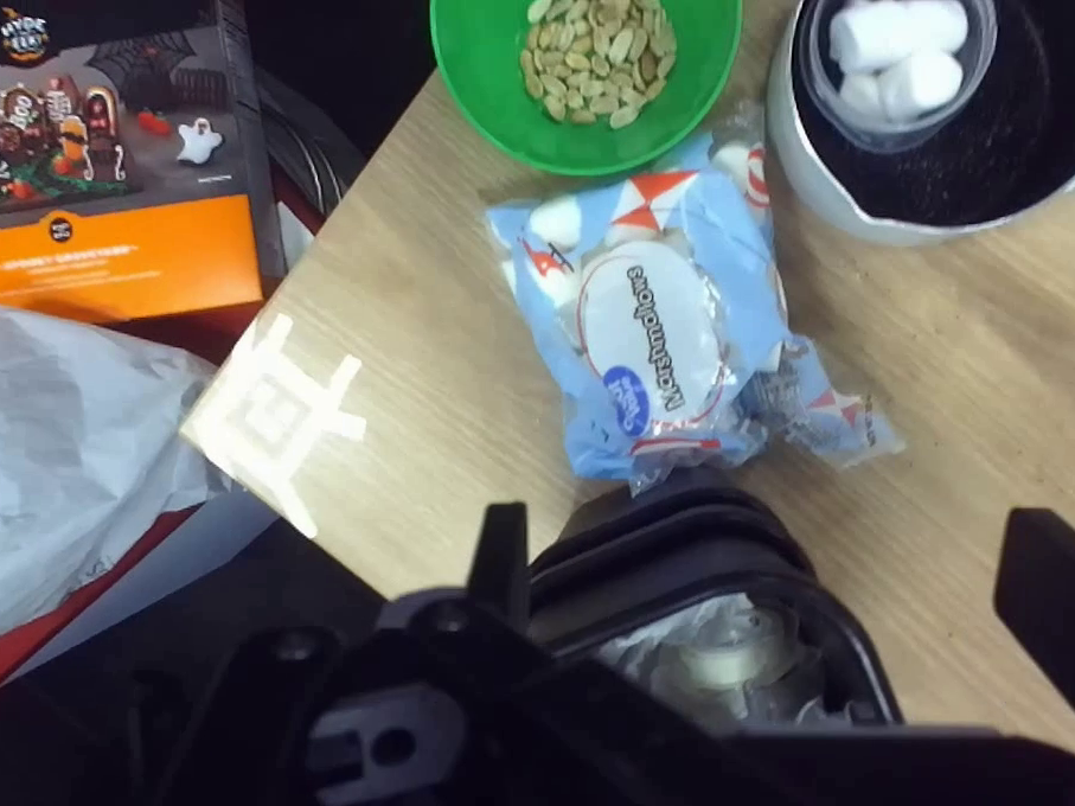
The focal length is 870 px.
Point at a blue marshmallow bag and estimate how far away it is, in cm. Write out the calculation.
Position in the image: (641, 264)
Edge pixels: (625, 180), (740, 462)
Size in pixels = √((740 − 625)² + (462 − 180)²) = 305 px
Real size ≈ 16.1 cm
Depth = focal length × real size / size in pixels = 870 × 16.1 / 305 = 45.9 cm
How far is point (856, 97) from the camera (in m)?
0.453
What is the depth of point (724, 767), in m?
0.080
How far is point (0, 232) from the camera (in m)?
0.679
